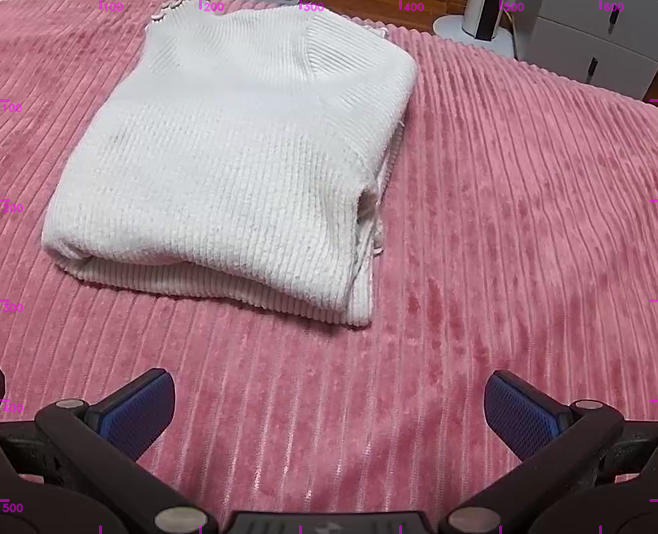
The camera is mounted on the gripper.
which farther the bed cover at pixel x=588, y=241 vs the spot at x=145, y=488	bed cover at pixel x=588, y=241
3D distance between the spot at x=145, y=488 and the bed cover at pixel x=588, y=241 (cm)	33.9
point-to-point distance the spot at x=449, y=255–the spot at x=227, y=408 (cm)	15.4
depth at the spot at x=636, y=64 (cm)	108.7
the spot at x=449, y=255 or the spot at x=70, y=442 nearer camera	spot at x=70, y=442
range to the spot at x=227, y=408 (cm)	22.9
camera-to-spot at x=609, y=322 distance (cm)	28.8
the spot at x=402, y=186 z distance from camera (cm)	31.9
